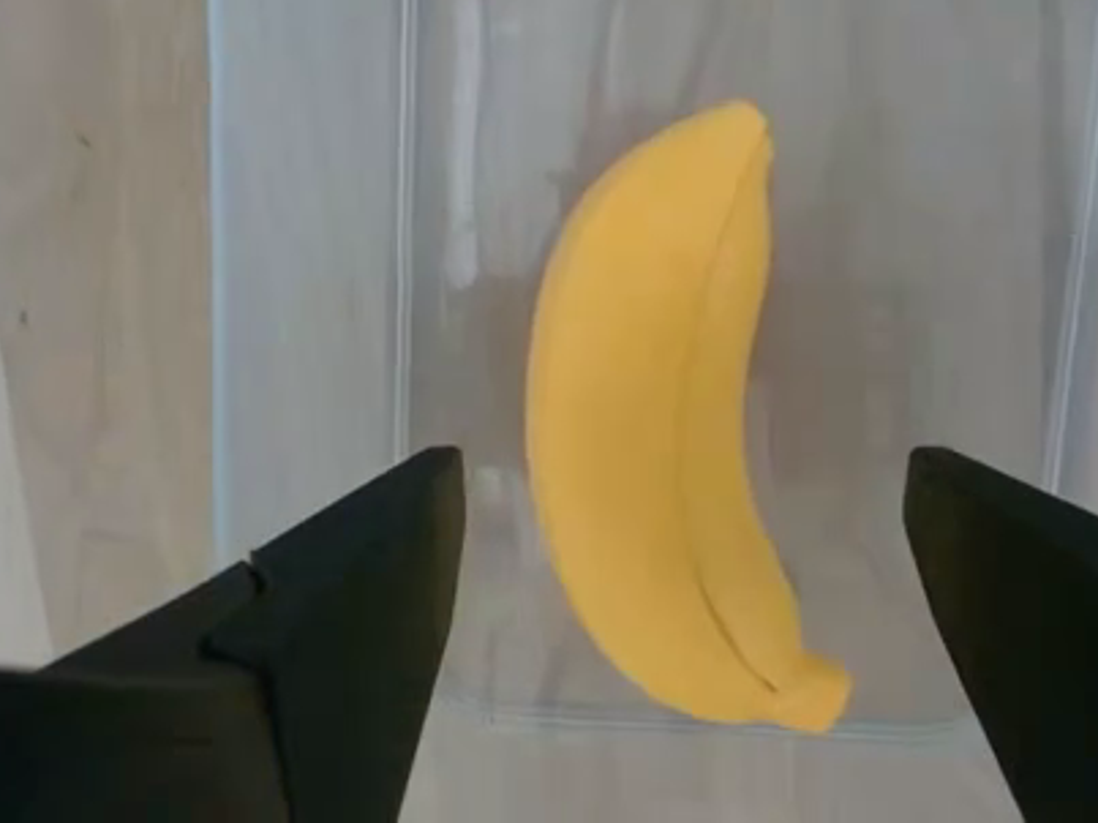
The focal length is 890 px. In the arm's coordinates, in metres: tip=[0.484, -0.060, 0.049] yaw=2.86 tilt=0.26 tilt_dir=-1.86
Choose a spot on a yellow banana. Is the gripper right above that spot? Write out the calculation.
Yellow banana: pixel (671, 483)
Where the gripper would land: (689, 481)
Gap right in the image ~ -0.002 m
Gap up in the image ~ 0.000 m
Image right, in the arm's axes = (cos(yaw), sin(yaw)) = (cos(2.86), sin(2.86)) = (-0.961, 0.278)
Image up, in the arm's axes = (-sin(yaw), cos(yaw)) = (-0.278, -0.961)
Move = gap right * image right + gap up * image up = -0.002 * (-0.961, 0.278) + 0.000 * (-0.278, -0.961) = (0.002, -0.001) m
Target = tip + move = (0.484, -0.060) + (0.002, -0.001) = (0.486, -0.061) m
Length of the move = sqrt(0.002**2 + (-0.001)**2) = 0.002 m
Lined up (within 0.02 m)? 0.002 < 0.02, so yes
